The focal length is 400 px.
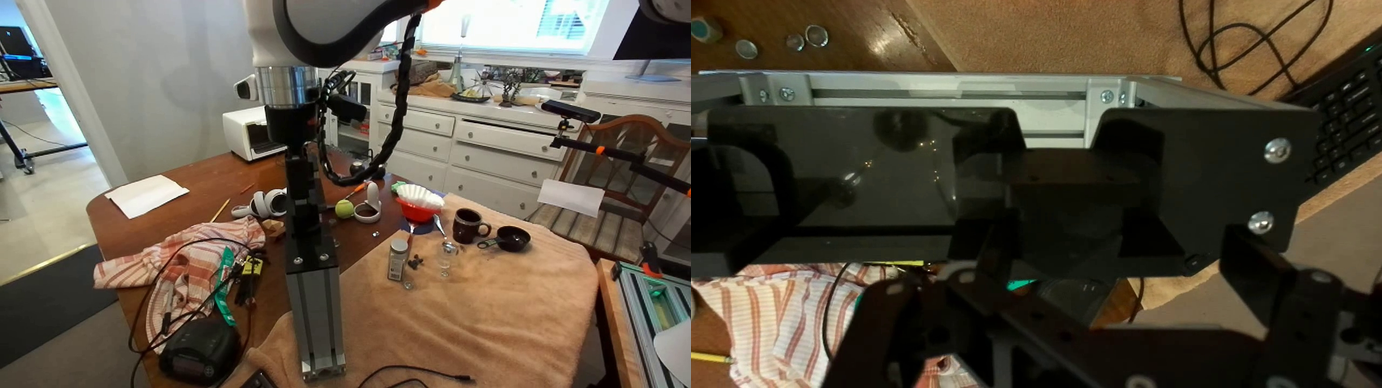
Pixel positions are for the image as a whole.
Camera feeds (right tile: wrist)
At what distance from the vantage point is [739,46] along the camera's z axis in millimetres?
404

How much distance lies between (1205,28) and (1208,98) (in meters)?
0.238

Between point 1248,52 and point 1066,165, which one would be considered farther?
point 1248,52

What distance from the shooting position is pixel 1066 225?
0.158m

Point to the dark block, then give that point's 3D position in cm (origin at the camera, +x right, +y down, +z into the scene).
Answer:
(1069, 216), at (1.1, 0.8, 15.6)

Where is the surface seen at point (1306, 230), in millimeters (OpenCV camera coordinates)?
(1094, 145, 1619)

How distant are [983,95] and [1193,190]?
0.264 metres

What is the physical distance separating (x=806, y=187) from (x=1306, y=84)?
518 mm

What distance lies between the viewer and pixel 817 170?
18.6cm

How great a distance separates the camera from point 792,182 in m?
0.187

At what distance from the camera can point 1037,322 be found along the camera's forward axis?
0.088 metres

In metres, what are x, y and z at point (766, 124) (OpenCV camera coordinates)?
(-0.123, -0.032, 0.178)

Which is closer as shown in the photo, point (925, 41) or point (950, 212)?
point (950, 212)

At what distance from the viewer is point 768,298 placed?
499 mm

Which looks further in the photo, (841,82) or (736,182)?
(841,82)

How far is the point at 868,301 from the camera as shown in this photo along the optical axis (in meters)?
0.101

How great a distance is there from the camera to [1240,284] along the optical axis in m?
0.145

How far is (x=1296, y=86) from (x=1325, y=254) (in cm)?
155.6
